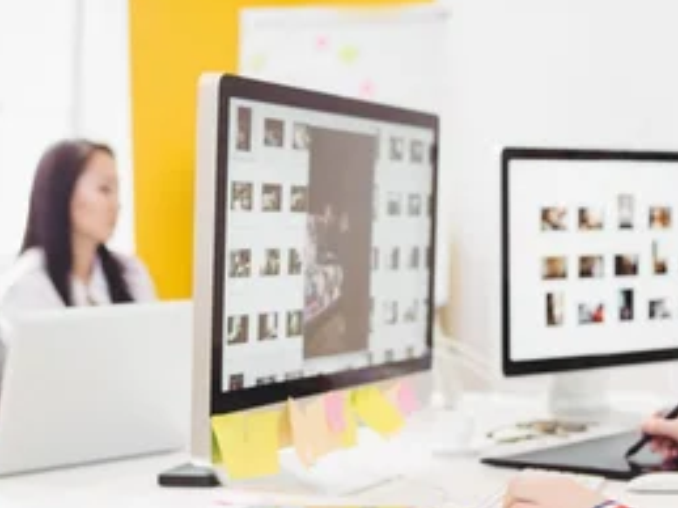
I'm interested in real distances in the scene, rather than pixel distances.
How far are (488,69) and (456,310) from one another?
82 centimetres

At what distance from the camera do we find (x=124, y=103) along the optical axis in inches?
196

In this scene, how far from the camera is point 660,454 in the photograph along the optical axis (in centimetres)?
214

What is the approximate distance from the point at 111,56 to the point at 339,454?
9.60 ft

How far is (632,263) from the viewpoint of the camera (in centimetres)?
275

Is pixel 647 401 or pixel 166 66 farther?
pixel 166 66

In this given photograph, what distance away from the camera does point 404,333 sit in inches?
90.5

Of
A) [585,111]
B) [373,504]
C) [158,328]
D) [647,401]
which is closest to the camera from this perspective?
[373,504]

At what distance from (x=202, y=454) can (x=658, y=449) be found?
69 cm

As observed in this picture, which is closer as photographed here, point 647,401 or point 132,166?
point 647,401

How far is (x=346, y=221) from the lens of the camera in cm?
212

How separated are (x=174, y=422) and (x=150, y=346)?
0.14 meters

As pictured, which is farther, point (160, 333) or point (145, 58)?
point (145, 58)

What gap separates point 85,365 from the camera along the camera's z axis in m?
2.19

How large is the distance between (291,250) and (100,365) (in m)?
0.41

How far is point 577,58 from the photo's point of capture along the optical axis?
4899 mm

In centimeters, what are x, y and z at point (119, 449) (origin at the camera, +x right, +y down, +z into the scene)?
(-33, 29, 228)

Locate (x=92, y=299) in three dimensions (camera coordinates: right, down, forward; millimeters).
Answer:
(-578, 110, 3624)

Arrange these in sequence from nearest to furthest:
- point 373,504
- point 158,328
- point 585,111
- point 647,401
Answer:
point 373,504
point 158,328
point 647,401
point 585,111

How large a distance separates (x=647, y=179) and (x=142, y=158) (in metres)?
2.56

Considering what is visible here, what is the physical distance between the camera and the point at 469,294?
16.8 ft

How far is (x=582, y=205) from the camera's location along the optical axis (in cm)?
268

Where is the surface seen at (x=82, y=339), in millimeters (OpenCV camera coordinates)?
(-361, 121, 2167)
